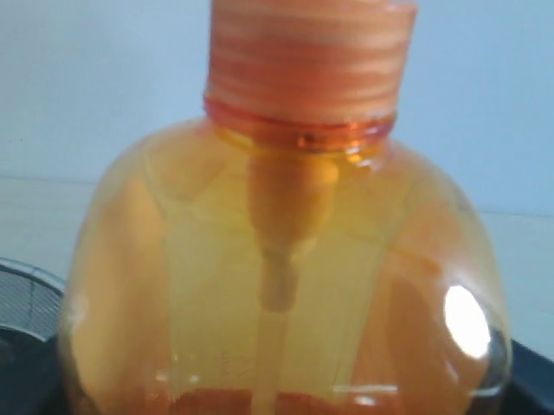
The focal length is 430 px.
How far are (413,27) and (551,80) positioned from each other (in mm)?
147

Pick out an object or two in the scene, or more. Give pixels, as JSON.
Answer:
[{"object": "bottle", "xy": [286, 259]}]

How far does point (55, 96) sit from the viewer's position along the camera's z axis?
0.418 metres

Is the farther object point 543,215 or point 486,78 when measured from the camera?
point 543,215

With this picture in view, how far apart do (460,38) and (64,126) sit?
390 millimetres

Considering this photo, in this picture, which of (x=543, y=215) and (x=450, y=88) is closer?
(x=450, y=88)

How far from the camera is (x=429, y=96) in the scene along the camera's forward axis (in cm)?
41.9

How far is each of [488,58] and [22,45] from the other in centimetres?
43.0

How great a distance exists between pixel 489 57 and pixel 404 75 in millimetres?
77

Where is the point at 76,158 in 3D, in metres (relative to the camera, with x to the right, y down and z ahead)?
(-0.210, -0.033, 0.452)

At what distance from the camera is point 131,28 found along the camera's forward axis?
387mm

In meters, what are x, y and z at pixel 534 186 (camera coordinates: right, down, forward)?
(0.282, -0.004, 0.470)

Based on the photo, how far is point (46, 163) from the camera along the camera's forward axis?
455 mm

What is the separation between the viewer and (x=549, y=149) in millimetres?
447

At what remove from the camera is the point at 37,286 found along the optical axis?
225 mm

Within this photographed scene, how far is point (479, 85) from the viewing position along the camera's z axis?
0.413 meters

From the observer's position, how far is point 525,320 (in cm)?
34.4
